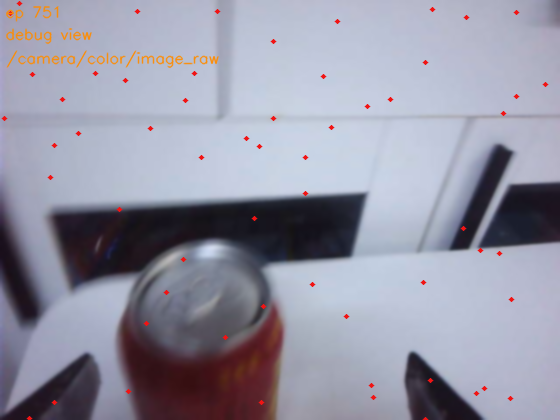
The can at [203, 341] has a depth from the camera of 136 mm.
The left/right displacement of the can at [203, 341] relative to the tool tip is 20 mm left.
